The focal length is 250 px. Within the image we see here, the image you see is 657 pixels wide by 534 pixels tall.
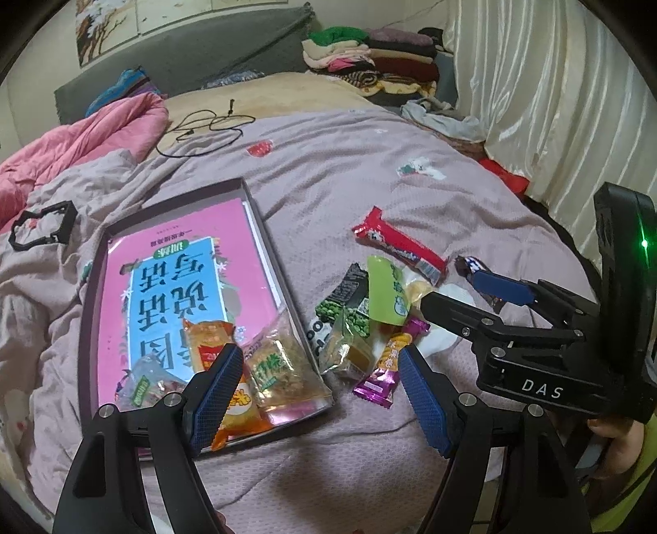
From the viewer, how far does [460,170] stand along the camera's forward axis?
0.396 metres

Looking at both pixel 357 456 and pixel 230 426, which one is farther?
pixel 357 456

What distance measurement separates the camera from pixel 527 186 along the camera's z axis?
1.015 m

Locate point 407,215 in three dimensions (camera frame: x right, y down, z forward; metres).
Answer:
(0.100, -0.079, 0.284)

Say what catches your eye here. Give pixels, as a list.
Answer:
- curtain [554, 102]
- shallow dark box [263, 229]

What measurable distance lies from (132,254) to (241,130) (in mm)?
433

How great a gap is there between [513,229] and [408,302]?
0.905 ft

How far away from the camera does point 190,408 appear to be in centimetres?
6.8

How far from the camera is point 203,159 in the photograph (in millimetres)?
415

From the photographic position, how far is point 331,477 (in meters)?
0.146

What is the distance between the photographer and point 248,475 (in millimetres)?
138

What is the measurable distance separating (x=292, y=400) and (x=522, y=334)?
0.146 metres

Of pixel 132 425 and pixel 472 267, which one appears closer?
pixel 132 425

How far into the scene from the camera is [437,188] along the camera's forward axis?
1.103 ft

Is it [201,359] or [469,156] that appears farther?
[469,156]

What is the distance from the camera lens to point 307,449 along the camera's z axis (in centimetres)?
15.5

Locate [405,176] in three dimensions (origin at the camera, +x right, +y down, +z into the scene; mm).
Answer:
(123, -156, 341)

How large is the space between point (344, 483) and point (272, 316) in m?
0.156
